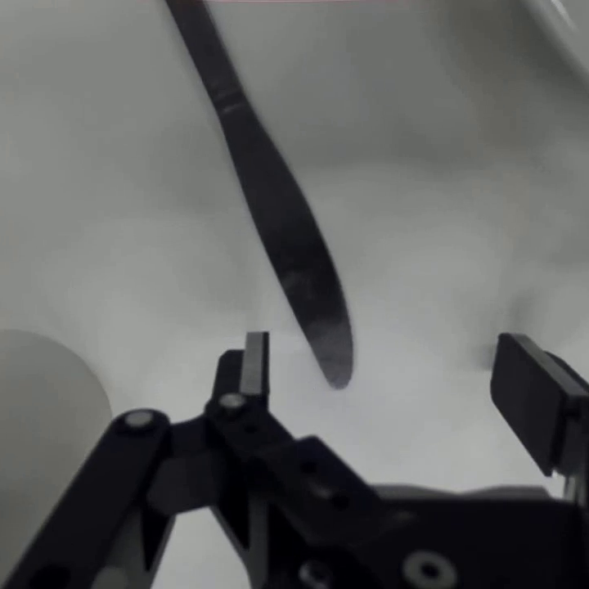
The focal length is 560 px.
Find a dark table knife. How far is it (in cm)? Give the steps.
Pixel: (281, 205)
Endpoints: (244, 198), (292, 177)
Size in pixels = √((292 - 244)² + (198 - 177)²) = 52 px
True size ≈ 1.5 cm
Distance from the camera = focal length · true size / size in pixels = 560 · 1.5 / 52 = 16.2 cm
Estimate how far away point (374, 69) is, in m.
0.15
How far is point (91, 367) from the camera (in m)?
0.19
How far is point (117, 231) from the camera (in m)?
0.17
